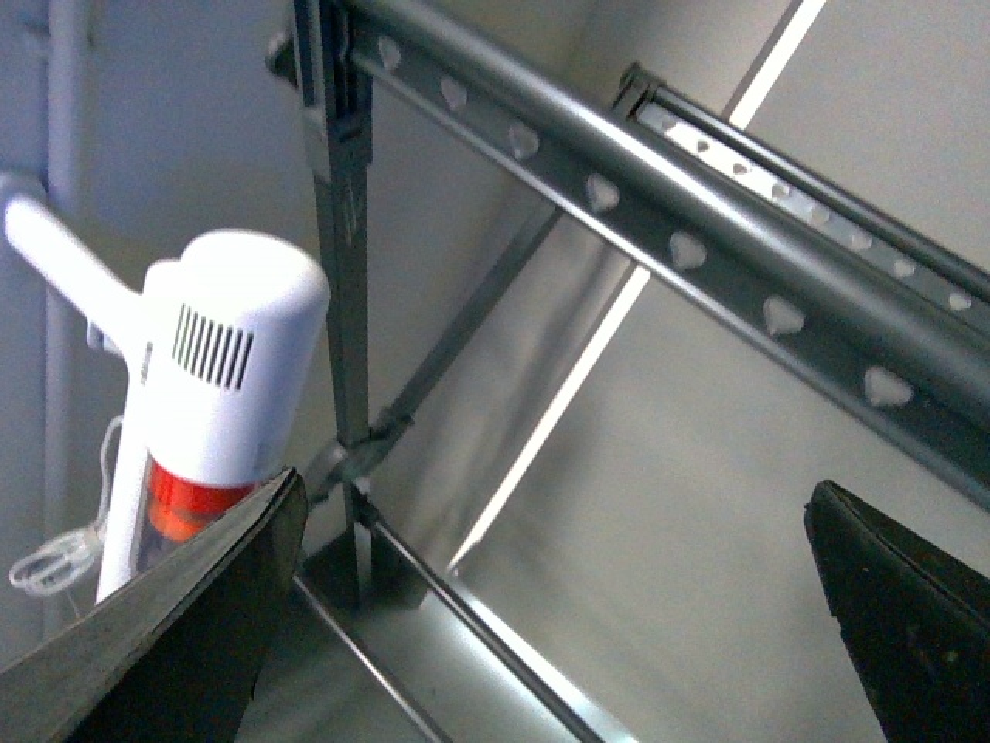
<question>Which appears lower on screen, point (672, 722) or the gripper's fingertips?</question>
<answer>point (672, 722)</answer>
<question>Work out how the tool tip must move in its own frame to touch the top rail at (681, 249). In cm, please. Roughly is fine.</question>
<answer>8 centimetres right, 3 centimetres down, 22 centimetres forward</answer>
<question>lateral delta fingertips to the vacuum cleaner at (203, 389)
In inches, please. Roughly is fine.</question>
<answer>8 inches left</answer>
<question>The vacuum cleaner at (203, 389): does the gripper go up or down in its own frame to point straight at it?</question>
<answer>down</answer>
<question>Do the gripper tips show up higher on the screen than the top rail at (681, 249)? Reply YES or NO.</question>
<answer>NO</answer>
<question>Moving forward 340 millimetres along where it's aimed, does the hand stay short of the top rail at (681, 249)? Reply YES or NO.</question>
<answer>NO</answer>
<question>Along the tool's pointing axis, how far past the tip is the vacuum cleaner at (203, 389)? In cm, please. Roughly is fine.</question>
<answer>28 centimetres</answer>
